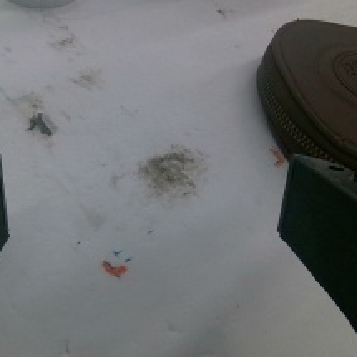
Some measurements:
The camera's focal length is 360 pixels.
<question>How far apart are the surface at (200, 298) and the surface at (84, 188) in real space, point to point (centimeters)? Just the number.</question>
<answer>6.4</answer>
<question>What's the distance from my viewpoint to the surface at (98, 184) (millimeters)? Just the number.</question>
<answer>155</answer>
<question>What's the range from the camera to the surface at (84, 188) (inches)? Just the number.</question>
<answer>6.0</answer>
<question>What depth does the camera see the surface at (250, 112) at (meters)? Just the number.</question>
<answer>0.204</answer>
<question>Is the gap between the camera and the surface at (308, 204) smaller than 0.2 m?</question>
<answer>yes</answer>
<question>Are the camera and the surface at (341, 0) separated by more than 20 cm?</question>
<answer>yes</answer>
